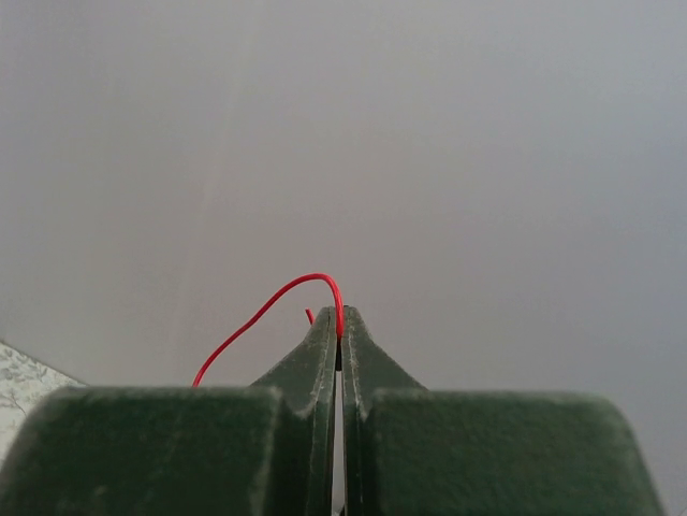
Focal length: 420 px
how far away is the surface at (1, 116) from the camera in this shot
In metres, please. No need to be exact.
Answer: 0.66 m.
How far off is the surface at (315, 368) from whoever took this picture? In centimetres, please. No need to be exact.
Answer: Somewhere near 9 cm.
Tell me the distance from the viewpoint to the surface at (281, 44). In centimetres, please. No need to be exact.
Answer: About 53 cm.
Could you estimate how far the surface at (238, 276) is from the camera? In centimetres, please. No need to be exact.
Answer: 64 cm, roughly.
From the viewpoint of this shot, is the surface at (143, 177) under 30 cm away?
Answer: no
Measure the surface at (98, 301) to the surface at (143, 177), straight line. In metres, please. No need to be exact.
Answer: My estimate is 0.25 m.
